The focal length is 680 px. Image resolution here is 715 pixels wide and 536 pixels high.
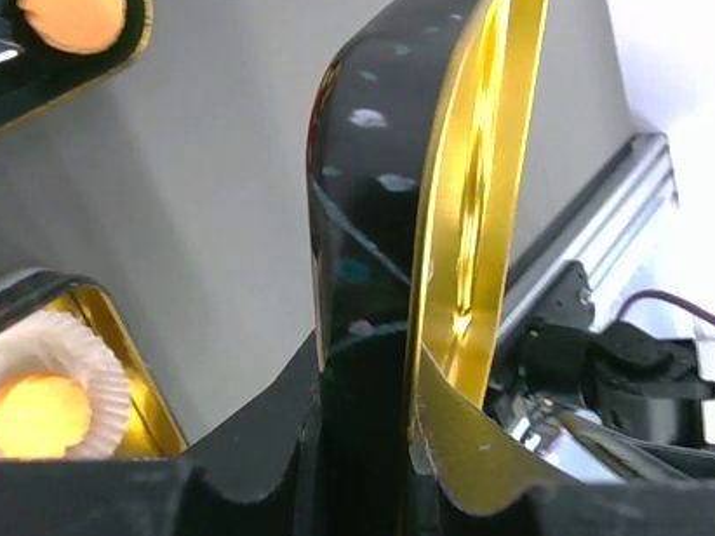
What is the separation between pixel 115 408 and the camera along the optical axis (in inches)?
12.17

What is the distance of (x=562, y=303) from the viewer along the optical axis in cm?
58.0

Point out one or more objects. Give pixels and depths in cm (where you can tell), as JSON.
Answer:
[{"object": "dark tray", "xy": [126, 39], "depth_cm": 29.8}, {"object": "tin lid", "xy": [465, 152]}]

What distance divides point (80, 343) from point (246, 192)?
122mm

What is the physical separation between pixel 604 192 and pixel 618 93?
0.336 feet

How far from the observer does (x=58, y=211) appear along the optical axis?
30.4cm

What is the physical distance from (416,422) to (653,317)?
733mm

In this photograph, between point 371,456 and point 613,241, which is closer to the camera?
point 371,456

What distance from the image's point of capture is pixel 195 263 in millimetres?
354

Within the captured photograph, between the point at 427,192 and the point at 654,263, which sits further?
the point at 654,263

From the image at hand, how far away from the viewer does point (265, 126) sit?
0.374m

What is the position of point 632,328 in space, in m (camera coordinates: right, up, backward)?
(0.202, -0.044, -0.497)

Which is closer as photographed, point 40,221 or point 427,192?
point 427,192

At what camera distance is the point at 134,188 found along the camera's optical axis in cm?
32.7

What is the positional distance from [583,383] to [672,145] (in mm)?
343

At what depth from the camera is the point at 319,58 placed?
39.4cm

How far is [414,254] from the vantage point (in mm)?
84

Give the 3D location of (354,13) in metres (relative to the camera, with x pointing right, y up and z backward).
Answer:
(-0.002, 0.154, -0.407)
